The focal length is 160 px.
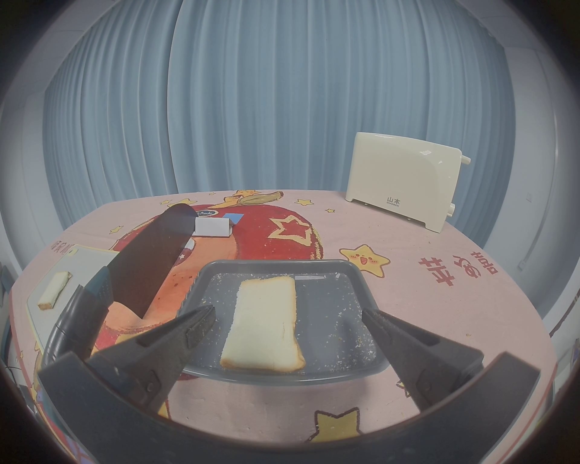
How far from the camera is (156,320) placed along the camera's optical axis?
0.330 feet

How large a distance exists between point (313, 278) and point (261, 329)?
7.4 cm

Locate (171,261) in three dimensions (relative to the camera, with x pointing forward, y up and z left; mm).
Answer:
(157, -34, 138)

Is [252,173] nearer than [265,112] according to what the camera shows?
No

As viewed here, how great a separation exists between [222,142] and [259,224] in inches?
32.49

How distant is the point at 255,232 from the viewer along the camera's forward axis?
23.2 cm

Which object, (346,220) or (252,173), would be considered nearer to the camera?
(346,220)

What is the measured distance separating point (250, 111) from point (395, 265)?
93.2cm

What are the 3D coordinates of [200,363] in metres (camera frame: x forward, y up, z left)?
(0.076, -0.087, 0.058)

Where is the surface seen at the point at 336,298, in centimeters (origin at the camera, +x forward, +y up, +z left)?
(12.9, -5.9, -4.2)

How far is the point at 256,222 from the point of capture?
0.261 metres

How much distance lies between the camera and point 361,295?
12.6 cm

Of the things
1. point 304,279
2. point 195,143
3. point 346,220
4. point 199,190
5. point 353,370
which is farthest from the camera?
point 199,190

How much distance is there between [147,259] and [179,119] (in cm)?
101.8

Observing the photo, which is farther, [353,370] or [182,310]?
[182,310]

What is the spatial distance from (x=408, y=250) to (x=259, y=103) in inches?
36.25

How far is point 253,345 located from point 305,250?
0.420 feet

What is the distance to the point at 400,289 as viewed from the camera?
0.136 metres

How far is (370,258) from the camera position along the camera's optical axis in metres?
0.180

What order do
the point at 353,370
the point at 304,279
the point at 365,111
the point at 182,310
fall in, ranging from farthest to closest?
1. the point at 365,111
2. the point at 304,279
3. the point at 182,310
4. the point at 353,370

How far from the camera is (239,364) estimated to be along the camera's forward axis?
0.074 meters

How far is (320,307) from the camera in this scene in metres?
0.121

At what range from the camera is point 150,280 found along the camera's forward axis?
11.7 cm
